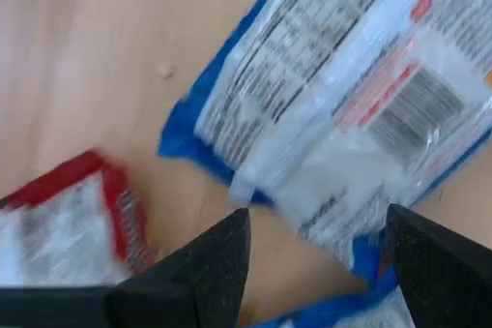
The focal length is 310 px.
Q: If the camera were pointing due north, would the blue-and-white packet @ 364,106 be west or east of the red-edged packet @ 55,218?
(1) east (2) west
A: 1
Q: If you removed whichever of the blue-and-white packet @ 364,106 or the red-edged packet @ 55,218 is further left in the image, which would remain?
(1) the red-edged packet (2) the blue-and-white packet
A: 2
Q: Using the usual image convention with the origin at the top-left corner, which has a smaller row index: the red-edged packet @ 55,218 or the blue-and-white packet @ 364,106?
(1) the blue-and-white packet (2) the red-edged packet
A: 1
